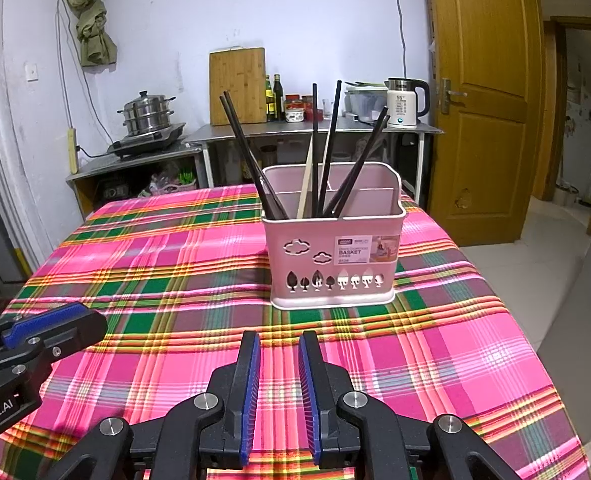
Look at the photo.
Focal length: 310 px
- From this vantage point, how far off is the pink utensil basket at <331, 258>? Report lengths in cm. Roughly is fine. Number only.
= 32
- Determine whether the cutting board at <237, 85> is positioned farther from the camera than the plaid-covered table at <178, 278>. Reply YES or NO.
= YES
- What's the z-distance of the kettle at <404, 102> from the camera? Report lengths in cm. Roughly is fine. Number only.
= 124
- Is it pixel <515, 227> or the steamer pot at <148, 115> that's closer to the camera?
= steamer pot at <148, 115>
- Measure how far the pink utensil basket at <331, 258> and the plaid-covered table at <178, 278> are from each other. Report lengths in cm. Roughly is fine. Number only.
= 22
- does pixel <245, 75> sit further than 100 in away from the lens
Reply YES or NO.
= NO
